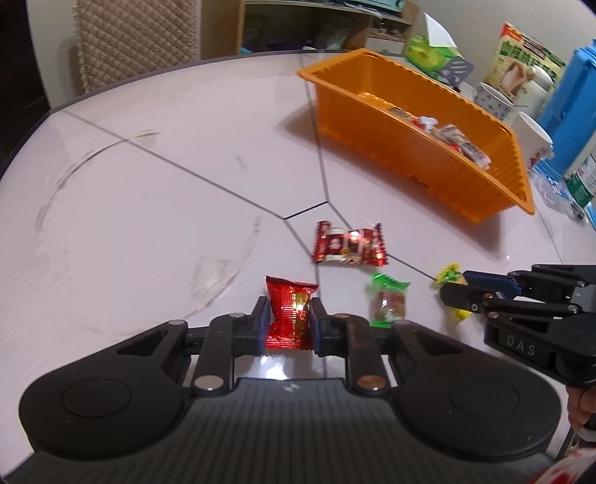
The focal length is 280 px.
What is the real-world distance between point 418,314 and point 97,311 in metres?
0.238

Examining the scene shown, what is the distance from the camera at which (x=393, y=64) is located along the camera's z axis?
0.344 m

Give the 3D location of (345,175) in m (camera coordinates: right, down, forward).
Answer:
(0.053, -0.058, 0.265)

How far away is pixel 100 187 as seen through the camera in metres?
0.214

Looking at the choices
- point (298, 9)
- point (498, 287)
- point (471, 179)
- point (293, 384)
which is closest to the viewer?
point (293, 384)

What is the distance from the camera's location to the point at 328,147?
11.27 inches

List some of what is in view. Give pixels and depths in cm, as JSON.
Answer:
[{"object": "green-wrapped candy", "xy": [387, 303], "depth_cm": 17.6}, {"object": "dark red twisted wrapper", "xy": [349, 248], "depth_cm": 20.0}, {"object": "bench", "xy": [167, 208], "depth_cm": 21.3}, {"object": "bright red foil snack packet", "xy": [289, 317], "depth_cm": 14.8}]

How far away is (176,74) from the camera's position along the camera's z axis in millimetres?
353

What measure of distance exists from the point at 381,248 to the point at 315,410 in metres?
0.164

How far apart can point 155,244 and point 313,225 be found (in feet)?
0.413

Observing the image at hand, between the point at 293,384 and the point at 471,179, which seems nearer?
the point at 293,384

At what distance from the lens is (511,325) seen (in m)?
0.107

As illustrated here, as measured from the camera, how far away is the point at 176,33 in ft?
2.346

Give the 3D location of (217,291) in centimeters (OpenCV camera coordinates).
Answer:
(-5.0, 3.8, 18.1)

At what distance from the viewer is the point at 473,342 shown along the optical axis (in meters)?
0.183

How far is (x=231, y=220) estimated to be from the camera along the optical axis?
216mm

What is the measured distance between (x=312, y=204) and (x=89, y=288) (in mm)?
194

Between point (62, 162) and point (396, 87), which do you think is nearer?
point (62, 162)
